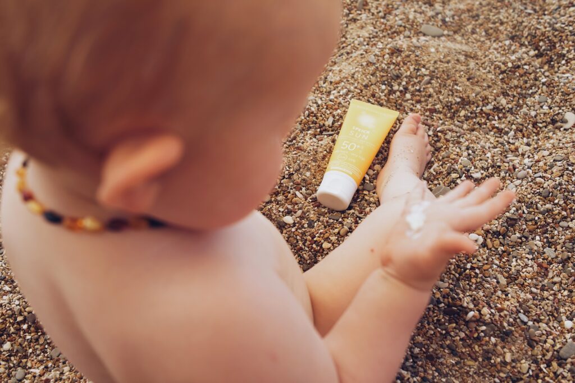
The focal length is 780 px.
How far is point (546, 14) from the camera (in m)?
1.008
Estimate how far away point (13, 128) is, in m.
0.483
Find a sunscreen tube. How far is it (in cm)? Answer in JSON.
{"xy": [354, 152], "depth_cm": 85.0}
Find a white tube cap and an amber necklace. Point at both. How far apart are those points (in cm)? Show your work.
White tube cap: at (336, 190), depth ~ 82.5 cm
Amber necklace: at (78, 221), depth ~ 54.3 cm
Difference in the image plane ~ 19.8 cm
Depth difference = 82.5 - 54.3 = 28.2 cm
Total distance = sqrt(difference in the image plane**2 + depth difference**2) = sqrt(19.8**2 + 28.2**2) = 34.5 cm
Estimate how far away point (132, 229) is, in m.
0.552
